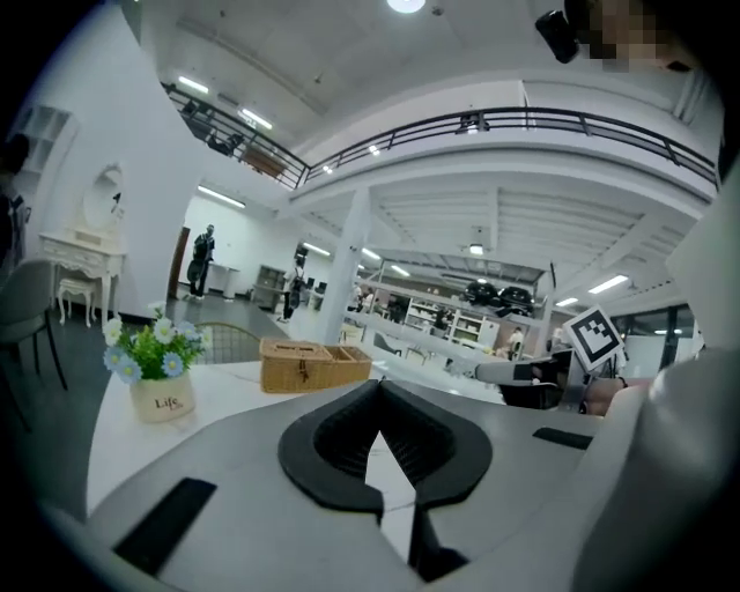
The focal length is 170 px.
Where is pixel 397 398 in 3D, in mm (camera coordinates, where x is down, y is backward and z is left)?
(56, -86, -12)

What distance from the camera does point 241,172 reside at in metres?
2.609

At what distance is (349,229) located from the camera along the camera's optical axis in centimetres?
209.3

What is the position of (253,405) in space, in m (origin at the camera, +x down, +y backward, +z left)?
(0.230, -0.284, 0.251)

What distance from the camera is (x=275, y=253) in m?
4.422

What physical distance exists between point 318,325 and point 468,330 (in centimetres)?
511.3

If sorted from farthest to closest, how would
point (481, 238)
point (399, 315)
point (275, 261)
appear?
point (399, 315)
point (275, 261)
point (481, 238)

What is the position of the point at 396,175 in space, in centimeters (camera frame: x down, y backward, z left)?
(-141.9, -183.3, -24.6)

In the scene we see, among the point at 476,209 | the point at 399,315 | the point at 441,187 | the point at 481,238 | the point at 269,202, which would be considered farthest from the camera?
the point at 399,315

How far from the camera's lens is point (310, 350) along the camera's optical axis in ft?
1.462

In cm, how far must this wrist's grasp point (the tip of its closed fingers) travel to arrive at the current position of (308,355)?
35.7

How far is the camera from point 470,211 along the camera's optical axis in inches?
89.34

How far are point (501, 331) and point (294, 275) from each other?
6.137 metres

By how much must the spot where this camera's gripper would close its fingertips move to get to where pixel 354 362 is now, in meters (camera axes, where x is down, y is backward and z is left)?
(0.135, -0.355, 0.066)

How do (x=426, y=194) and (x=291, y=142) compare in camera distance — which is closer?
(x=426, y=194)

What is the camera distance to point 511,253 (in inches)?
110.26

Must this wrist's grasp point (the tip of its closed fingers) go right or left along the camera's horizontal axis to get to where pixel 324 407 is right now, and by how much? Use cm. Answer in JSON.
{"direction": "left", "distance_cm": 3.2}

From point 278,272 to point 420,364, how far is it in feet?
14.403

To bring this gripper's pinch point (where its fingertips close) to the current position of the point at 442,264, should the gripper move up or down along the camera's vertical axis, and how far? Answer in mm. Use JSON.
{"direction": "up", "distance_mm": 462}

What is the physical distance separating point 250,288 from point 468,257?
4.852m

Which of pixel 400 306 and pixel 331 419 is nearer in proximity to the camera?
pixel 331 419

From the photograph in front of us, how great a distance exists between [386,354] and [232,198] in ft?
15.554

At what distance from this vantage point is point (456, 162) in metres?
1.413

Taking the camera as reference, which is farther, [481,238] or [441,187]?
[481,238]

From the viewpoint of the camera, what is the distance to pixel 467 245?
10.754ft

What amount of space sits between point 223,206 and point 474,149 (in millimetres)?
4973

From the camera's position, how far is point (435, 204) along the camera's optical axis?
2.419m
